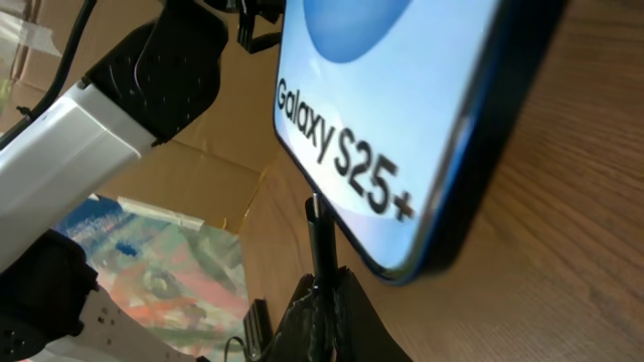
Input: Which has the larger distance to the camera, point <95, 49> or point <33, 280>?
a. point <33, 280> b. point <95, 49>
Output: b. point <95, 49>
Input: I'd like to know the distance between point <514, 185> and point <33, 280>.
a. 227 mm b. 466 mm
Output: b. 466 mm
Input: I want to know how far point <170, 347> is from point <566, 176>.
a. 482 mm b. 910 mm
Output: a. 482 mm
